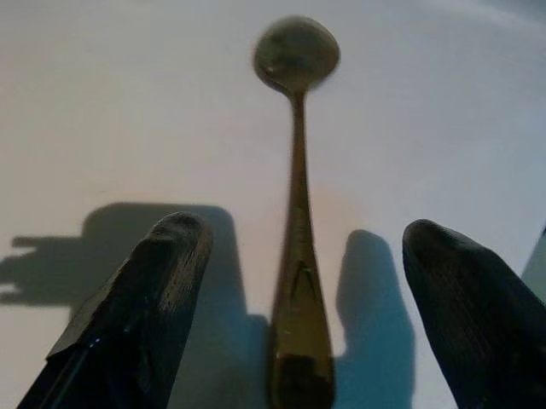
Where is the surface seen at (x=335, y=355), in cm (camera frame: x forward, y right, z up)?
(10.8, 1.8, -4.7)

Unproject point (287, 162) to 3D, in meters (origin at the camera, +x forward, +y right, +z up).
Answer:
(0.147, 0.004, 0.018)

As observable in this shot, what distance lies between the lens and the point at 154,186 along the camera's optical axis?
0.456 feet

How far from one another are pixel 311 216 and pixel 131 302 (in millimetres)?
82

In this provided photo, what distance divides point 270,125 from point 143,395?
0.394 feet

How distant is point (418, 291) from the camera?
93mm

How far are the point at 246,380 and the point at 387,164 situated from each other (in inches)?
3.99

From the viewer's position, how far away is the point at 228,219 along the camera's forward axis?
0.13 m

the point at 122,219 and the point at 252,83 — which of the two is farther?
the point at 252,83

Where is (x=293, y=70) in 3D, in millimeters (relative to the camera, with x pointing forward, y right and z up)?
(175, 8, 68)

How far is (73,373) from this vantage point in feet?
0.18

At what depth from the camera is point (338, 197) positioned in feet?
0.45

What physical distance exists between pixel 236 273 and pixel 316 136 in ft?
0.23

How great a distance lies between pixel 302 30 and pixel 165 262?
0.554ft

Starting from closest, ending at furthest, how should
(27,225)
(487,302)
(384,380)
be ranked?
1. (487,302)
2. (384,380)
3. (27,225)

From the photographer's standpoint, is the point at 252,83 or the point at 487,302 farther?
the point at 252,83

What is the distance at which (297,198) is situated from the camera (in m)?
0.14

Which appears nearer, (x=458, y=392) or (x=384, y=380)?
(x=458, y=392)

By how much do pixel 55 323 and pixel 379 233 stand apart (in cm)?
11.5

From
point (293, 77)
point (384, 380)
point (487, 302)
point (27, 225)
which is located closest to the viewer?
point (487, 302)

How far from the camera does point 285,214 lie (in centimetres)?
13.3

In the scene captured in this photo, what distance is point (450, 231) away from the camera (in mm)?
89

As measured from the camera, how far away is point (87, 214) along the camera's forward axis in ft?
0.43
